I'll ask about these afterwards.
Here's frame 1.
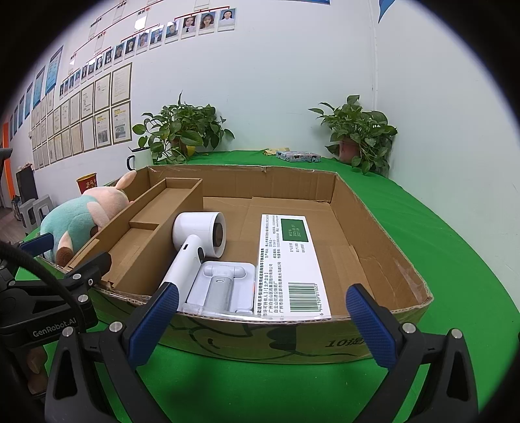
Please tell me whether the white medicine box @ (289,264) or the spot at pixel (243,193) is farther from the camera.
the spot at pixel (243,193)
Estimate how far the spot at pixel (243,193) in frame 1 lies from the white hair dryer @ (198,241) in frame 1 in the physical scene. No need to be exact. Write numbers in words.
two hundred thirty-five millimetres
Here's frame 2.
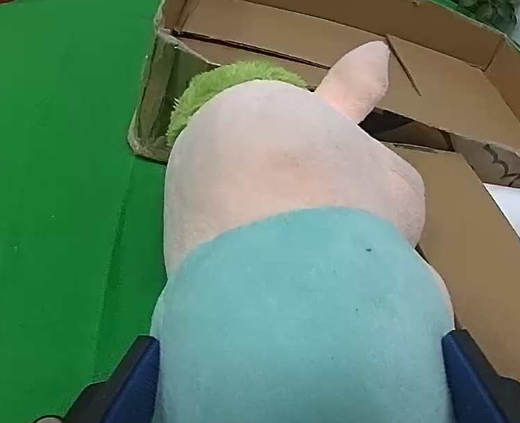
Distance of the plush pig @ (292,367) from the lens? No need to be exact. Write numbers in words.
eighty-nine millimetres
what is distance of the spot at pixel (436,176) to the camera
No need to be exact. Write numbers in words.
two hundred twenty-eight millimetres
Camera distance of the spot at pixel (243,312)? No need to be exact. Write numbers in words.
ninety-eight millimetres
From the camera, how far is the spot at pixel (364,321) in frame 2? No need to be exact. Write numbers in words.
ninety-four millimetres
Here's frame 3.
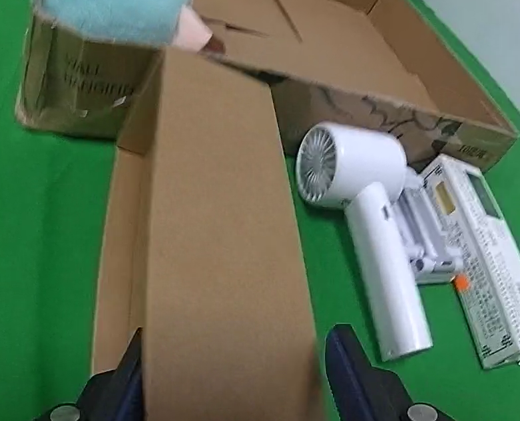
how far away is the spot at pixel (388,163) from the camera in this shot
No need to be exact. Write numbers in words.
two hundred sixty-eight millimetres
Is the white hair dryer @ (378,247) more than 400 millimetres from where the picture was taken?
no
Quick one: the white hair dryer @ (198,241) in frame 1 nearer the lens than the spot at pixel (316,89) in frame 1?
yes
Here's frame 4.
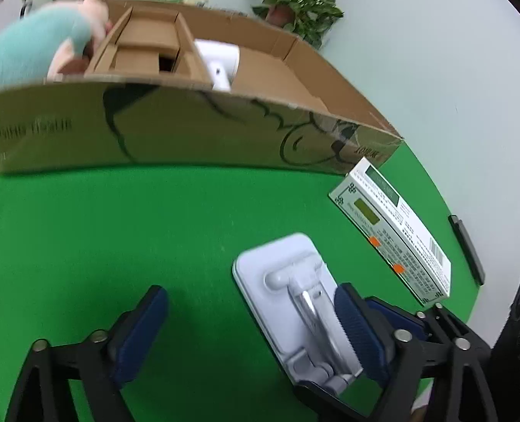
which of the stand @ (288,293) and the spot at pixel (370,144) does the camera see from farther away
the spot at pixel (370,144)
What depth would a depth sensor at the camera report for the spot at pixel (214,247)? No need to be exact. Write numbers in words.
one hundred forty-nine millimetres
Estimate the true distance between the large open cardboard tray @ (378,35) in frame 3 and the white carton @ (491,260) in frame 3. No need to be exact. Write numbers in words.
four hundred three millimetres
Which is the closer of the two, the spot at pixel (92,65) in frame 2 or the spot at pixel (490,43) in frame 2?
the spot at pixel (92,65) in frame 2
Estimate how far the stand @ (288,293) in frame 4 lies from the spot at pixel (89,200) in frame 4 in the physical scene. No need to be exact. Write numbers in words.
one hundred forty-three millimetres
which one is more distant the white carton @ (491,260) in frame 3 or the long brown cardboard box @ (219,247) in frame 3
the white carton
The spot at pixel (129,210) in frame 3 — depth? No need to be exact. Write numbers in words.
two hundred twenty-four millimetres
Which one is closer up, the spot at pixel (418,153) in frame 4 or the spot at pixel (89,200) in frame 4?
the spot at pixel (89,200) in frame 4
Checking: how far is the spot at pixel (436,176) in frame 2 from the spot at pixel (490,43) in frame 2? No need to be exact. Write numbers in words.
four hundred ninety-six millimetres
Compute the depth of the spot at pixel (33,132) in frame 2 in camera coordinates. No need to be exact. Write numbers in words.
three hundred three millimetres
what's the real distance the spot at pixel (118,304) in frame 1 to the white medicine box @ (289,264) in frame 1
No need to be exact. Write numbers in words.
one hundred sixty-eight millimetres
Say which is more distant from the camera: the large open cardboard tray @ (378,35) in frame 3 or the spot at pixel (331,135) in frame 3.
the large open cardboard tray @ (378,35) in frame 3
